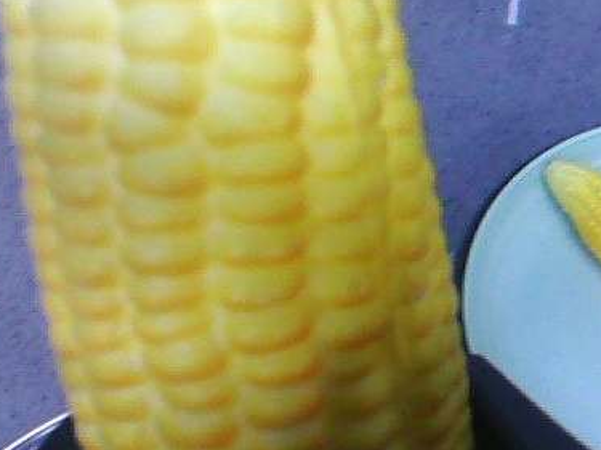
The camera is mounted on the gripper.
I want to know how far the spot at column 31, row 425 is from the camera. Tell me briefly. From the lens, the spot at column 31, row 425 is about 16.3in away.
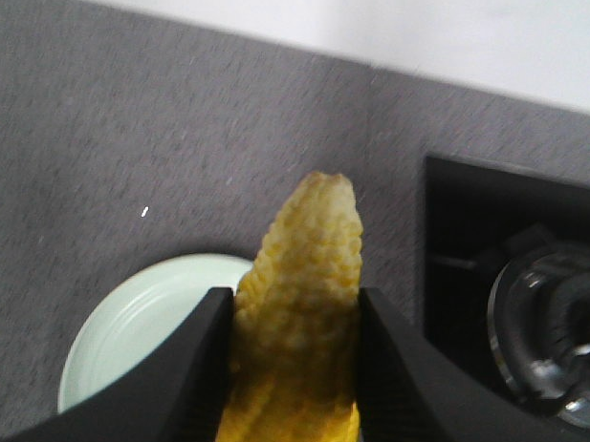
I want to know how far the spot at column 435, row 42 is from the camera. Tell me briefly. From the lens, the spot at column 435, row 42 is about 19.0in away.
